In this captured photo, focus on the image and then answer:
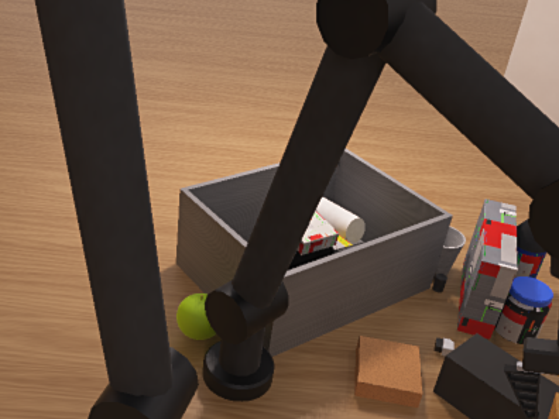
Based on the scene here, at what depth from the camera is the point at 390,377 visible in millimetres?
1108

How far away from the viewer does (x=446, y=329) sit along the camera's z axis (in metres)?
1.280

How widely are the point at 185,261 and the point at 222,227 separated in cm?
17.5

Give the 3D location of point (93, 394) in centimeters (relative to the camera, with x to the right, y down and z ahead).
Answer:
(-28.3, 28.2, 103.4)

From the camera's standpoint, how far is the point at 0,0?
260.1cm

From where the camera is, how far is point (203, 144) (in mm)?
1786

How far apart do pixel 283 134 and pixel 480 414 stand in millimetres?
1007

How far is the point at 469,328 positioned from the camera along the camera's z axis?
127.0cm

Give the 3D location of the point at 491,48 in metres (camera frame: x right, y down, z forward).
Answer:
(0.816, -0.620, 2.767)

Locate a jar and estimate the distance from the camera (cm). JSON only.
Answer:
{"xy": [524, 309], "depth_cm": 122.8}

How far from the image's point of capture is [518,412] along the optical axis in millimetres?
1029

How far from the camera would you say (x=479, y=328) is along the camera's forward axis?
1.264 meters

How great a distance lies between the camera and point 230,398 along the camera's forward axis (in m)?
1.055

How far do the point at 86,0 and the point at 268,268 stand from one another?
0.449 metres

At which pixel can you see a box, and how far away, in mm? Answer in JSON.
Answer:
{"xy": [388, 371], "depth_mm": 1119}

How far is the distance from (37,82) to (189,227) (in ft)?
3.285
